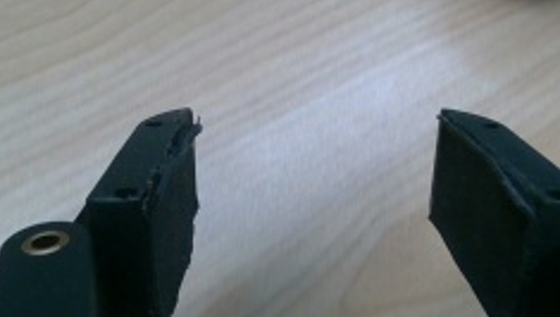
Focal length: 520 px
Question: How far from the camera would you say the surface at (289,191) is?
Answer: Approx. 0.143 meters.

Question: From the camera, how far is the surface at (449,311)?
Answer: Approx. 0.130 meters.

Question: Can you measure the surface at (170,106) to the surface at (249,246)?
Answer: Approx. 0.050 meters.

Question: Let me check the distance from the surface at (346,249) to the surface at (449,311).
Answer: Approx. 0.028 meters.

Question: Checking: how far is the surface at (346,249) from my camera right now?
Answer: Approx. 0.136 meters.

